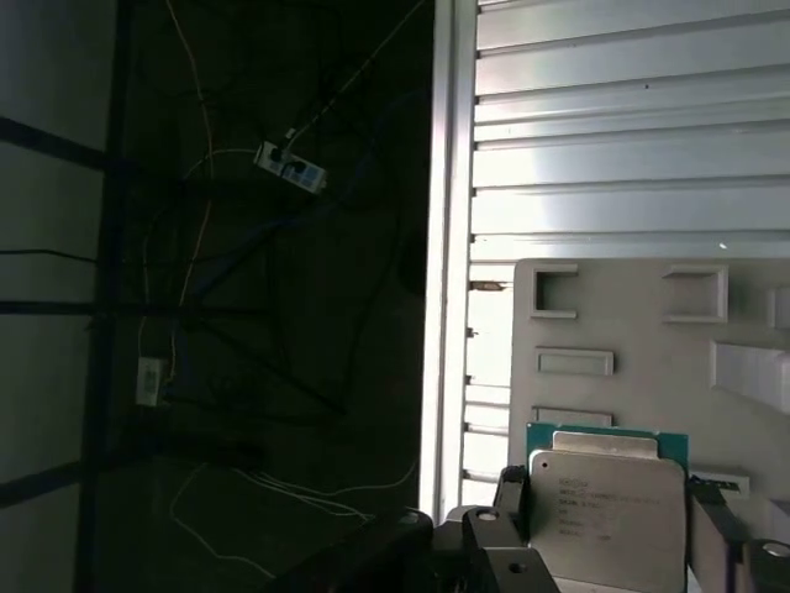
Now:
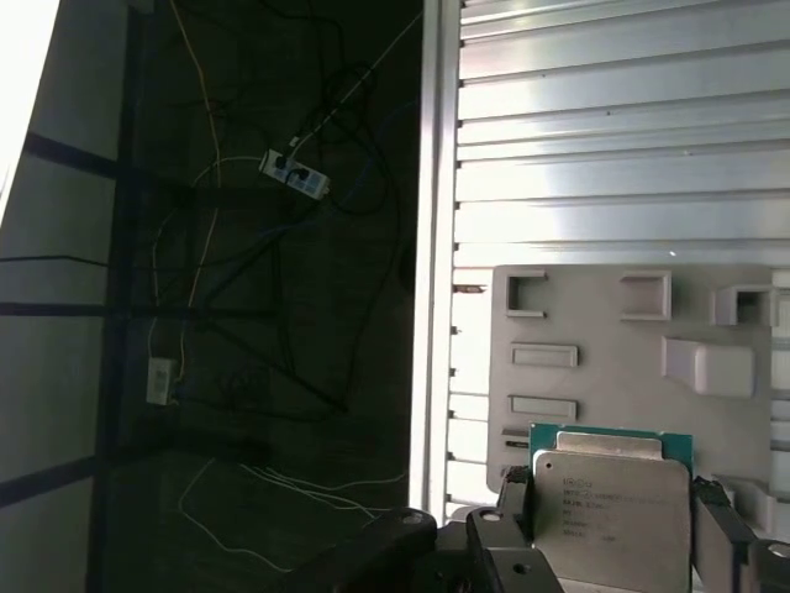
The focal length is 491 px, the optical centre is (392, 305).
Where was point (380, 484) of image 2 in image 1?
[380, 490]
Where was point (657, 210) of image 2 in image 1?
[704, 197]
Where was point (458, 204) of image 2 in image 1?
[475, 191]
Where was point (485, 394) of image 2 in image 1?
[506, 405]
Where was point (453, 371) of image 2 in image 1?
[469, 378]
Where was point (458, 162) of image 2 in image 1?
[475, 145]
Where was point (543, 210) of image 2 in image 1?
[574, 197]
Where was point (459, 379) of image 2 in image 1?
[476, 388]
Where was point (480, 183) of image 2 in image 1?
[500, 167]
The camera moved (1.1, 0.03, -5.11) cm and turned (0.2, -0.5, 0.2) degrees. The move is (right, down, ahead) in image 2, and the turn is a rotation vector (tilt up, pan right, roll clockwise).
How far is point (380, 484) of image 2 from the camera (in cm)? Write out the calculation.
Match in image 1: (380, 490)
Lens distortion: small
Corrected for the turn = (380, 490) rotated by (-0.2, 0.5, -0.2) degrees = (385, 492)
Disparity in y = 492 - 484 = 8 px, too small to triangulate
Depth ~ 123.5 cm
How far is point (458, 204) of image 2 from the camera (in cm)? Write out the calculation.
Match in image 1: (475, 191)
Lens distortion: small
Corrected for the turn = (475, 191) rotated by (-0.2, 0.5, -0.2) degrees = (479, 192)
Disparity in x = 479 - 458 = 21 px
Pixels from centre = 479 - 392 = 87 px
Depth = (focal length * move right - pixels from centre * move ahead) / disparity = (491 * 1.1 - 87 * (-5.11)) / 21 = (540.1 - (-444.57)) / 21 = 984.67 / 21 = 46.9 cm
